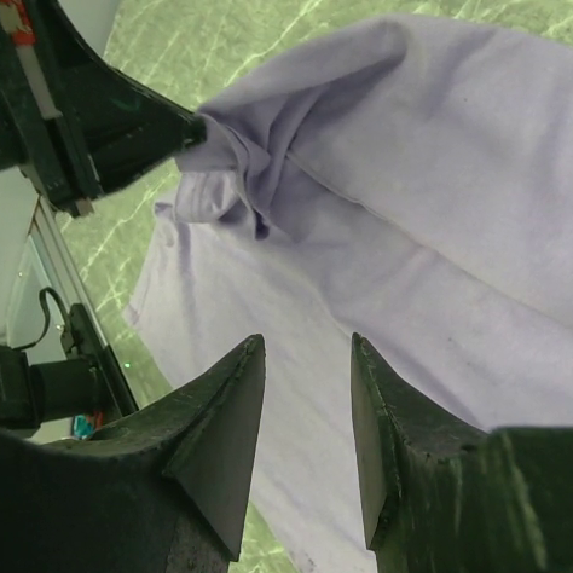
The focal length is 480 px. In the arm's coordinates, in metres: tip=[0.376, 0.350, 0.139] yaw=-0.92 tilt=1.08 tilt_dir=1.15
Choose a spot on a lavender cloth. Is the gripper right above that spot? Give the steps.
Lavender cloth: at (464, 194)
Going straight down, the gripper lands at: (477, 327)
Gap right in the image ~ -0.005 m
Gap up in the image ~ 0.068 m
Image right, in the arm's axes = (cos(yaw), sin(yaw)) = (cos(-0.92), sin(-0.92)) = (0.606, -0.796)
Image up, in the arm's axes = (-sin(yaw), cos(yaw)) = (0.796, 0.606)
Move = gap right * image right + gap up * image up = -0.005 * (0.606, -0.796) + 0.068 * (0.796, 0.606) = (0.051, 0.045) m
Target = tip + move = (0.376, 0.350) + (0.051, 0.045) = (0.427, 0.395) m
Distance to move = sqrt(0.051**2 + 0.045**2) = 0.068 m
Lined up (within 0.02 m)? 0.068 >= 0.02, so no
